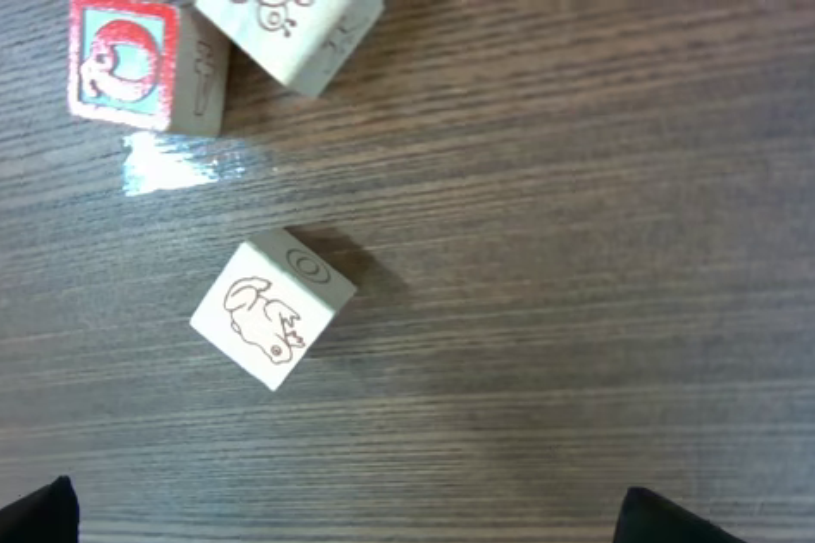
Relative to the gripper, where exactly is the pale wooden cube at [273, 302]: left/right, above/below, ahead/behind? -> left by 1.9cm; up by 1.3cm; forward by 6.0cm
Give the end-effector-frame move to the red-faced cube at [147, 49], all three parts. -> left by 4.9cm; up by 7.3cm; forward by 7.7cm
